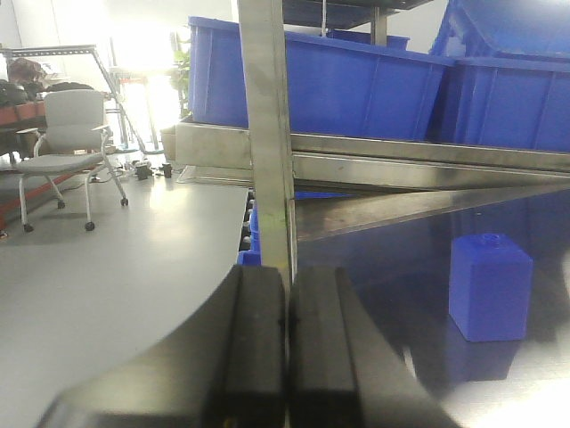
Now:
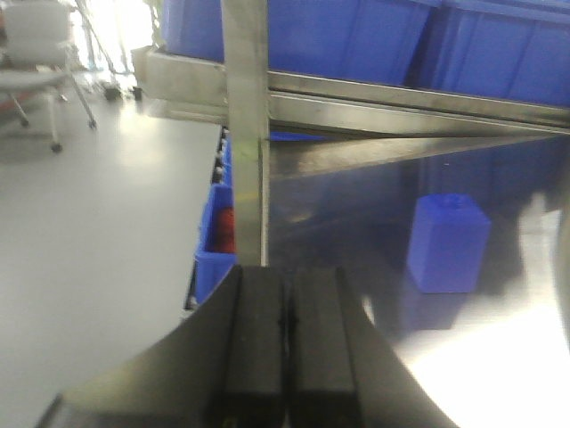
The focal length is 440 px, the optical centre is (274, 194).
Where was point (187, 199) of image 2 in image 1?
[215, 270]
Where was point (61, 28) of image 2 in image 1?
[97, 114]
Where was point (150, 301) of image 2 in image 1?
hidden
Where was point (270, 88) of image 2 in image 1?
[293, 149]
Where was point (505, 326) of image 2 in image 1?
[562, 374]
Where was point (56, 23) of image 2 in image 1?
[92, 109]
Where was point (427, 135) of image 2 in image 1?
[455, 187]
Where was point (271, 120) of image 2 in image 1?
[295, 180]
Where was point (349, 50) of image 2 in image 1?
[368, 111]
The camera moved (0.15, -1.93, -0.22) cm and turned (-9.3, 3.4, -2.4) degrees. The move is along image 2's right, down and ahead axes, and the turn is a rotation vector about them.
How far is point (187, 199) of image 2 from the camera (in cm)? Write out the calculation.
In image 1: (215, 270)
Lens distortion: small
With the camera's turn undone = (215, 270) rotated by (9.3, -3.4, 2.4) degrees = (188, 195)
Disparity in y = 195 - 199 = -4 px, too small to triangulate
Depth ≈ 204.7 cm
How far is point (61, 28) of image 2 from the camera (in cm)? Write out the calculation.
In image 1: (97, 114)
Lens distortion: small
With the camera's turn undone = (97, 114) rotated by (9.3, -3.4, 2.4) degrees = (62, 25)
Disparity in y = 25 - 28 = -3 px, too small to triangulate
Depth ≈ 279.2 cm
